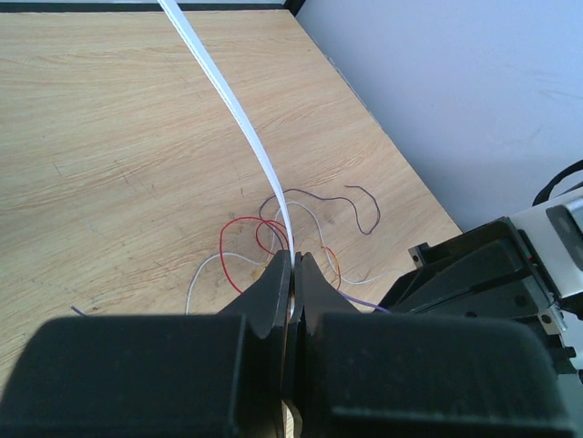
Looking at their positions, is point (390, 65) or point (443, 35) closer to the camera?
point (443, 35)

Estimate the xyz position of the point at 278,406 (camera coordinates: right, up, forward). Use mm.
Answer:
(-3, -35, 68)

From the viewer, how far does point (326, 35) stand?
0.83 m

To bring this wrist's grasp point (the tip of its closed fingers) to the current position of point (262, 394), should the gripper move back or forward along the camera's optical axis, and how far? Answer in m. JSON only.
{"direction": "back", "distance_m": 0.095}

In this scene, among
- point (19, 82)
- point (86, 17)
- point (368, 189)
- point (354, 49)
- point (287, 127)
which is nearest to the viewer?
point (19, 82)

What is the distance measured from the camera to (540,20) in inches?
23.17

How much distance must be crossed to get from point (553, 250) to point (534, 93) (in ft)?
1.80

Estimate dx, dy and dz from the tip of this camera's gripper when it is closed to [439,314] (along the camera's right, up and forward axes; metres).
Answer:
(0.111, -0.049, 0.101)

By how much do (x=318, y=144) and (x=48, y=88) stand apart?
15.51 inches

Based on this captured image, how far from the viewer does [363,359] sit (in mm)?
32

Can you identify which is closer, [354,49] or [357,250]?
[357,250]

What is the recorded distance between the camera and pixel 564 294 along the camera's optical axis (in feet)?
0.73

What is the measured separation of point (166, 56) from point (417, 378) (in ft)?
1.94

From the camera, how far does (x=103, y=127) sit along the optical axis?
421 millimetres

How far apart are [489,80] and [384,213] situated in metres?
0.33

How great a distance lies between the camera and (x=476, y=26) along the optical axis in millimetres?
646

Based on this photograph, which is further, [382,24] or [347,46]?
[347,46]

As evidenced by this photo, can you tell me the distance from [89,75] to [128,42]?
93 mm

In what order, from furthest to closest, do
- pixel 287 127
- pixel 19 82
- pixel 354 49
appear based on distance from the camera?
pixel 354 49
pixel 287 127
pixel 19 82

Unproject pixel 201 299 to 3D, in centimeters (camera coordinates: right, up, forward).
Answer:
(-9.9, -8.8, 39.2)

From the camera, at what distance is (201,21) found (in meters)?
0.61

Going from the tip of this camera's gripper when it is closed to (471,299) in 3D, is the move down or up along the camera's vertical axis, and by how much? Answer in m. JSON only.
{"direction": "down", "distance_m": 0.036}

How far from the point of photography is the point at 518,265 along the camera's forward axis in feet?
0.74

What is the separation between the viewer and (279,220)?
1.644ft

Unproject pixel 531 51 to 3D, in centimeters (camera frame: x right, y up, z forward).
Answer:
(41.6, 29.2, 61.2)

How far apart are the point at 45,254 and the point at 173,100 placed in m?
0.27

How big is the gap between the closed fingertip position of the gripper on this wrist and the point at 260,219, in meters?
0.34
